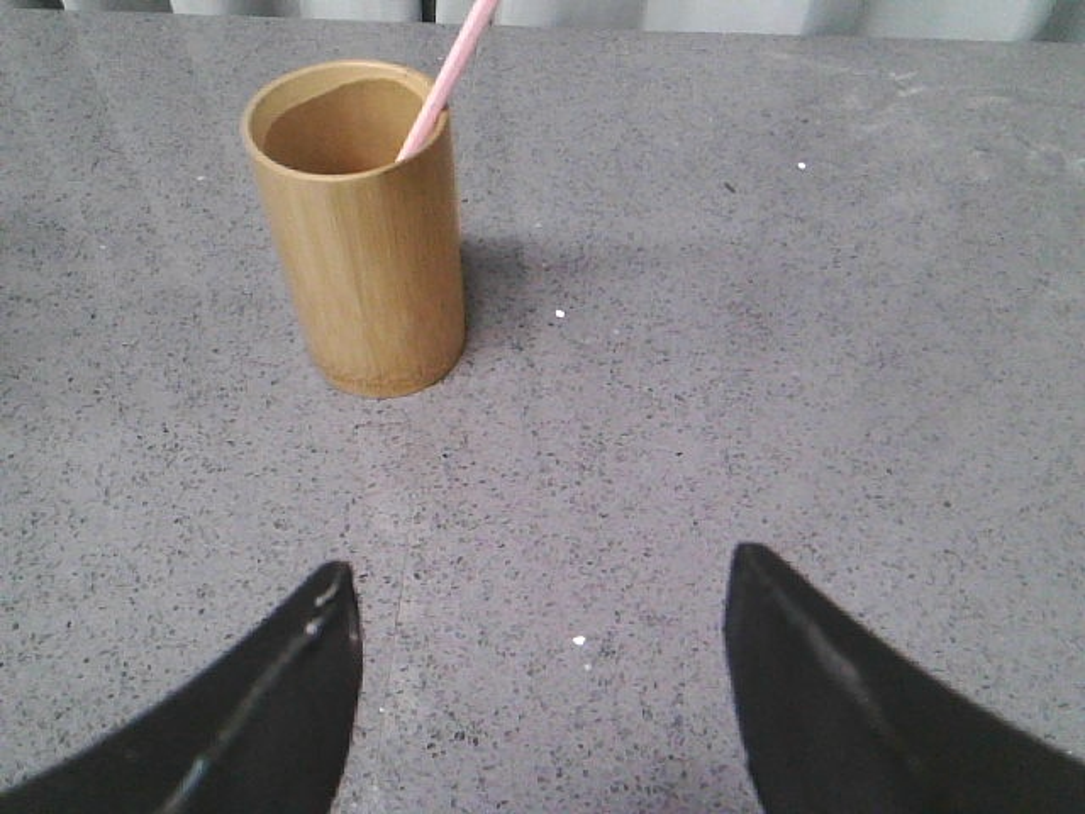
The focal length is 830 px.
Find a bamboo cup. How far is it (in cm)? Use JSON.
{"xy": [363, 224], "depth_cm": 31.6}
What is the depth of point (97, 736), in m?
0.301
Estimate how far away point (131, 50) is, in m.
0.599
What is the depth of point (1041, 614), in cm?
34.0
